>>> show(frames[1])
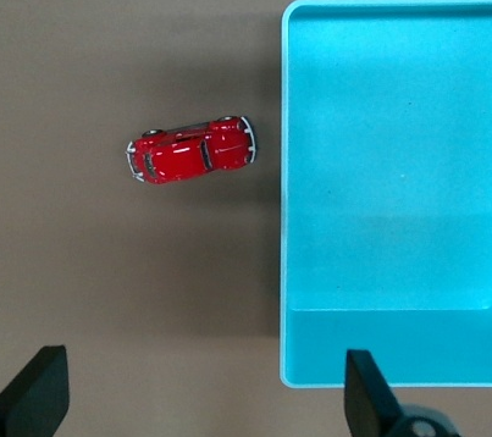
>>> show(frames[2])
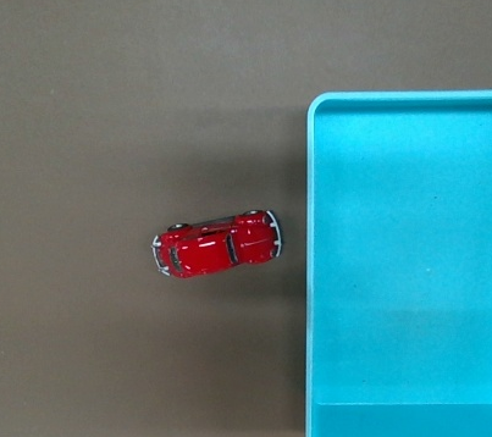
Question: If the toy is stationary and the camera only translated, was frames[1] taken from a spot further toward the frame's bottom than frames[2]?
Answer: yes

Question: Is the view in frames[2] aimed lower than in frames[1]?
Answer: no

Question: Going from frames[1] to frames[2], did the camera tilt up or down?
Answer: up

